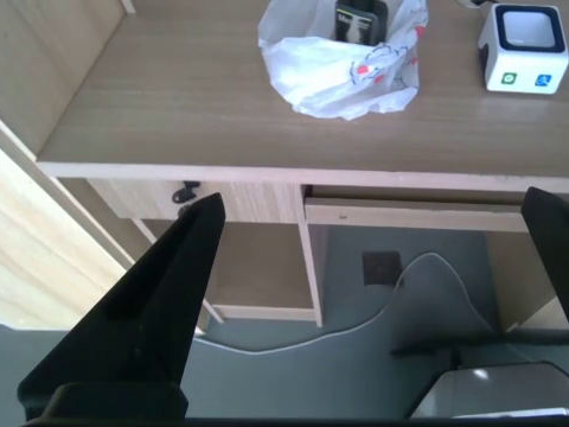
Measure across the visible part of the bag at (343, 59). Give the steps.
Physical size ≈ 21.1 cm
Opposite edges: (264, 59), (416, 59)
Apparent size = 416 - 264 = 152 px
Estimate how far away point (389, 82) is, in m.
0.520
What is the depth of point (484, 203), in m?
0.567
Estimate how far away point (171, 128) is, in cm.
50.7
